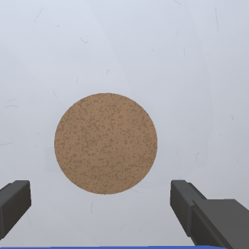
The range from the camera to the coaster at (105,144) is 16 cm.
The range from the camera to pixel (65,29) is 15 cm.
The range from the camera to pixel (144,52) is 16 cm.
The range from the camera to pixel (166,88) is 17 cm.
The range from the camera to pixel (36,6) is 15 cm.
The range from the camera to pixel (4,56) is 15 cm.
